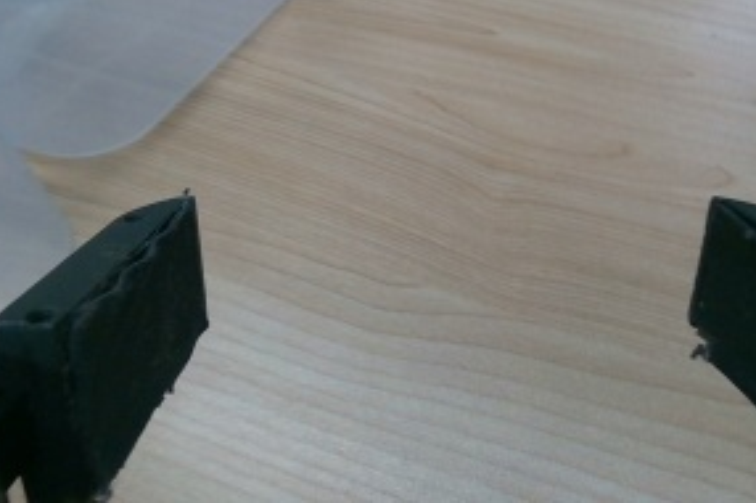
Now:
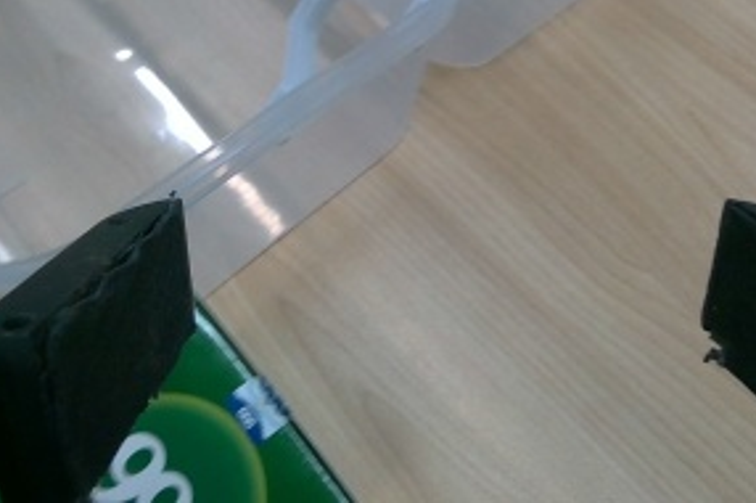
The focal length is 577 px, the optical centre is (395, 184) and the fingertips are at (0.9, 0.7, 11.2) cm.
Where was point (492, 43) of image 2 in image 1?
[148, 109]
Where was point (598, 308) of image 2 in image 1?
[381, 359]
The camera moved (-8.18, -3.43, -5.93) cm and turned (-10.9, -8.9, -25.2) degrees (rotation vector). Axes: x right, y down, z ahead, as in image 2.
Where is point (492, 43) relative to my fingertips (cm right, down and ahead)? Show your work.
Same point in image 1: (148, 109)
Lens distortion: small
Without the rotation = (148, 109) rotated by (10.9, 8.9, 25.2) degrees = (313, -79)
Shift in x = 313 − 492 = -179 px
Pixels from centre = 313 − 395 = -82 px
Depth = (focal length × move right − pixels from centre × move ahead) / shift = (577 × (-8.18) − (-82) × (-5.93)) / (-179) = (-4719.86 − 486.26) / (-179) = -5206.12 / (-179) = 29.1 cm
Right of the camera = (x − centre x) × depth / focal length = (492 − 395) × 29.1 / 577 = 4.9 cm
Down from the camera = (y − centre y) × depth / focal length = (43 − 184) × 29.1 / 577 = -7.1 cm
From the fingertips = (right, down, depth) − fingertips = (4.9, -7.1, 29.1) − (0.9, 0.7, 11.2) = (4.0, -7.8, 17.9) cm
Between the fingers? no
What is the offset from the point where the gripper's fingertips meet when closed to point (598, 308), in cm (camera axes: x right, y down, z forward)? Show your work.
Same point in image 1: (381, 359)
Lens distortion: small
Without the rotation = (381, 359) rotated by (10.9, 8.9, 25.2) degrees = (420, 245)
Shift in x = 420 − 598 = -178 px
Pixels from centre = 420 − 395 = 25 px
Depth = (focal length × move right − pixels from centre × move ahead) / shift = (577 × (-8.18) − 25 × (-5.93)) / (-178) = (-4719.86 − (-148.25)) / (-178) = -4571.61 / (-178) = 25.7 cm
Right of the camera = (x − centre x) × depth / focal length = (598 − 395) × 25.7 / 577 = 9.0 cm
Down from the camera = (y − centre y) × depth / focal length = (308 − 184) × 25.7 / 577 = 5.5 cm
From the fingertips = (right, down, depth) − fingertips = (9.0, 5.5, 25.7) − (0.9, 0.7, 11.2) = (8.1, 4.8, 14.5) cm
Between the fingers? no
